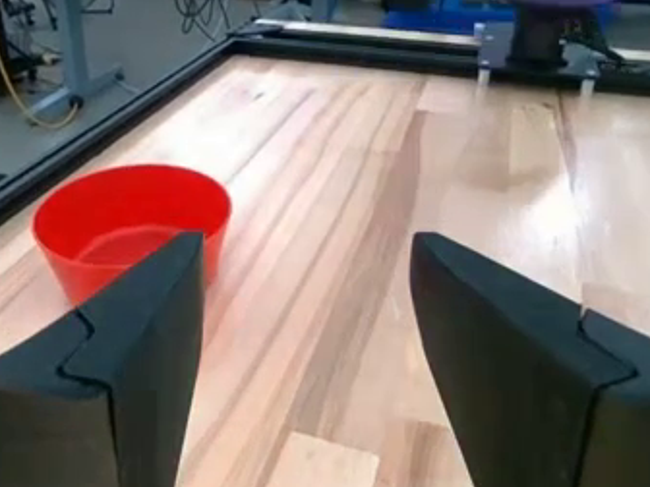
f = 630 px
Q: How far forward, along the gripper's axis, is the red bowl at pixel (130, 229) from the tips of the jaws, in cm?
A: 29.4 centimetres.
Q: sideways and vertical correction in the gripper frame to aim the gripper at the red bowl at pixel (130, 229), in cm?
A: Left: 9.7 centimetres, down: 14.0 centimetres.
